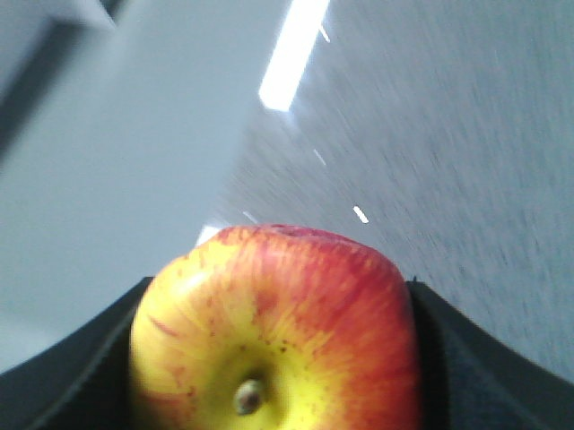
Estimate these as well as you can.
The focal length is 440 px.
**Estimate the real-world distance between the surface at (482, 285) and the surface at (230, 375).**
29.2 cm

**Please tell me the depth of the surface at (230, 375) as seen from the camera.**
8.7 cm

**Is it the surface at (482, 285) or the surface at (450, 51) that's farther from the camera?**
the surface at (450, 51)

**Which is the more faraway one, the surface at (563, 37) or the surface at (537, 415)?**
the surface at (563, 37)

